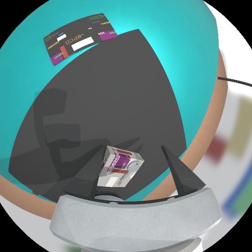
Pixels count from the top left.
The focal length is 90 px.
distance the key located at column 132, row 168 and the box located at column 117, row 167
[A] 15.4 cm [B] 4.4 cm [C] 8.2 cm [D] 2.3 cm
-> [D] 2.3 cm
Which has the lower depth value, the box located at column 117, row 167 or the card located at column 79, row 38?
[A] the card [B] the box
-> [A] the card
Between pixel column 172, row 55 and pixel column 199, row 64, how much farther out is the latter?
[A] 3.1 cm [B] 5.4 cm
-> [A] 3.1 cm
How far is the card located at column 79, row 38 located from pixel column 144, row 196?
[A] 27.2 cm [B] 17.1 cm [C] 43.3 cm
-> [C] 43.3 cm
